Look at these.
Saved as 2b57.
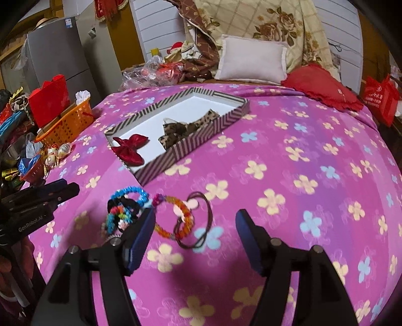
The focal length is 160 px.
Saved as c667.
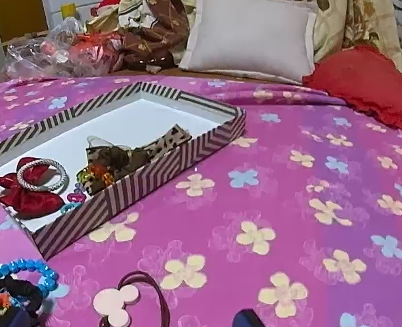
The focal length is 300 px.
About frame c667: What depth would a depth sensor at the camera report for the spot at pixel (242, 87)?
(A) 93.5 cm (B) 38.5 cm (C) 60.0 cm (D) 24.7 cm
C
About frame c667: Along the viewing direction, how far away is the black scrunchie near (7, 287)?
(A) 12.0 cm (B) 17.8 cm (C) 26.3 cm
B
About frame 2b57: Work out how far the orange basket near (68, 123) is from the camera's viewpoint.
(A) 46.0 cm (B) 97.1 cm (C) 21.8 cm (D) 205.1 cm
A
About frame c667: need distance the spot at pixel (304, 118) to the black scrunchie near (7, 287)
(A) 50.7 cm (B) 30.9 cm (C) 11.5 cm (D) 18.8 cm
A
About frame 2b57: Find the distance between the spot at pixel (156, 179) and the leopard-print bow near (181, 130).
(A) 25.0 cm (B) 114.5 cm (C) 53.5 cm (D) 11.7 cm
D
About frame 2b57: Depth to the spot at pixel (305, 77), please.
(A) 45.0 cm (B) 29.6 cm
A
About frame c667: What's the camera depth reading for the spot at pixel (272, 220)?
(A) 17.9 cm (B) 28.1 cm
B
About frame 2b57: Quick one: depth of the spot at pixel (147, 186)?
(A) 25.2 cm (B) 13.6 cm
A
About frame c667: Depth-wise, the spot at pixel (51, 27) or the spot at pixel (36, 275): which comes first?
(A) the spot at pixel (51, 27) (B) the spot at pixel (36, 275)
B
